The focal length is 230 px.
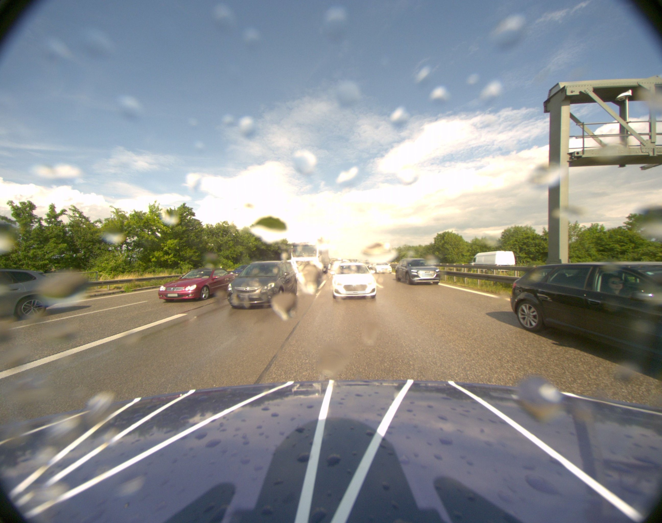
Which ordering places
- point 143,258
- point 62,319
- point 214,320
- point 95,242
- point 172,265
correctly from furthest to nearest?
point 172,265 > point 143,258 > point 95,242 > point 62,319 > point 214,320

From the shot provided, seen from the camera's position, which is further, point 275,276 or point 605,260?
point 605,260

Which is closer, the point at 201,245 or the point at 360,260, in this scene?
the point at 201,245

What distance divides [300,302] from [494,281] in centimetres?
887

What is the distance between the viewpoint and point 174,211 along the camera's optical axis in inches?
1089

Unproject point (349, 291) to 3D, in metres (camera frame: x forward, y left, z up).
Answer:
(9.27, -0.69, -1.08)

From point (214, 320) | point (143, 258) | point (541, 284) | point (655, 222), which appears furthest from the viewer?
point (655, 222)

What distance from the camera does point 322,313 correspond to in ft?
24.4

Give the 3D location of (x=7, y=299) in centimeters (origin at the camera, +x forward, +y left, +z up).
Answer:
(670, 937, -102)

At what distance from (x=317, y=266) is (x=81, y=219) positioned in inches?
967

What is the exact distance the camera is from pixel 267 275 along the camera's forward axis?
1038 centimetres

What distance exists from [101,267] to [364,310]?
22.5m

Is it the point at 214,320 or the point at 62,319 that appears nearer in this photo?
the point at 214,320

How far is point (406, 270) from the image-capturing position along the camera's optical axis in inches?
574

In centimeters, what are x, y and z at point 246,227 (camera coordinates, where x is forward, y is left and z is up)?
(4959, 1840, 789)

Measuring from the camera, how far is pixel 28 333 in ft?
19.8

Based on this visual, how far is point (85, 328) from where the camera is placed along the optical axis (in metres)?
6.40

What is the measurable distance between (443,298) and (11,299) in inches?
561

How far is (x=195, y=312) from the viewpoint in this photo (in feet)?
26.8

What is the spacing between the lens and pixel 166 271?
23258 mm

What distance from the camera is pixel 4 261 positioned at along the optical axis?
55.1 ft

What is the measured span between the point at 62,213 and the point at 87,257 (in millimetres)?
3921

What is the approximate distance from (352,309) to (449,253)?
240ft
